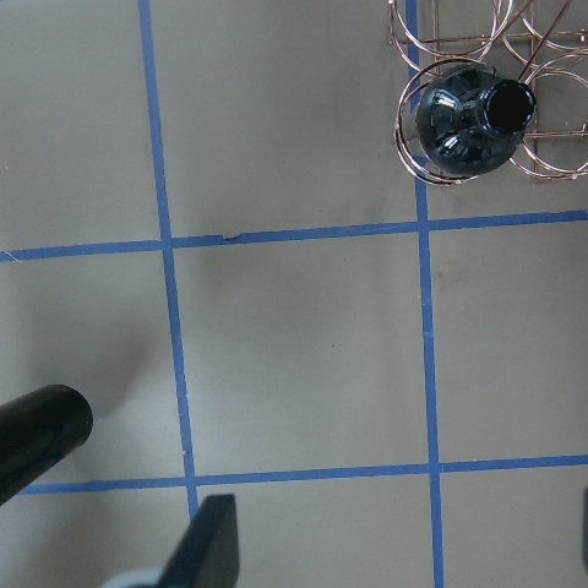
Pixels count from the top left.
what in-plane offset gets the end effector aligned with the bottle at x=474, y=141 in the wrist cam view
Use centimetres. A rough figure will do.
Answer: right: 6; up: 13
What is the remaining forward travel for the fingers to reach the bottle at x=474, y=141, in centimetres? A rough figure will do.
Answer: 21
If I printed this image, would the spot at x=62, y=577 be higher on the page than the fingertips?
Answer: no
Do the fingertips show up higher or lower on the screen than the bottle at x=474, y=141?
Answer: lower
